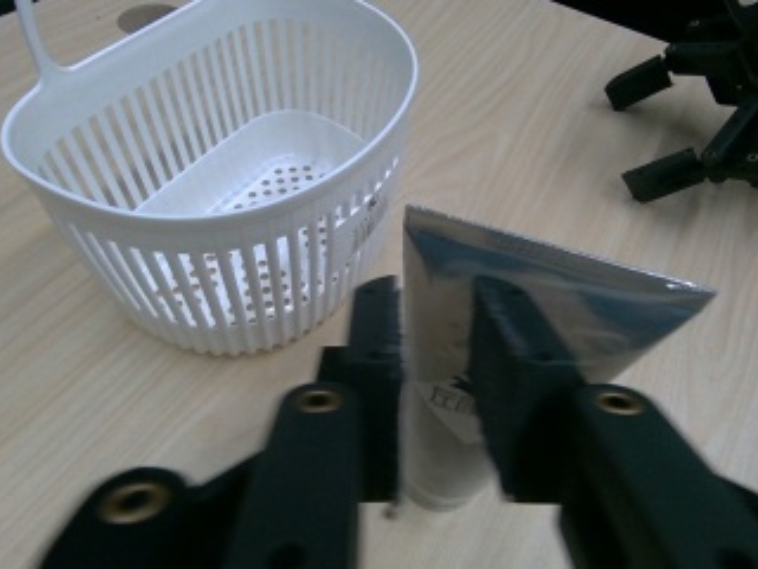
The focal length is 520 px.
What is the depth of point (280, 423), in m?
0.066
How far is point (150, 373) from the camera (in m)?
0.229
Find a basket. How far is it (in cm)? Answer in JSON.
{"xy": [204, 148], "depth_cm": 26.5}
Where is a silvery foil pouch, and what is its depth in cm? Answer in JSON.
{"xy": [614, 307], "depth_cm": 9.6}
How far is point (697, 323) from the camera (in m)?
0.272
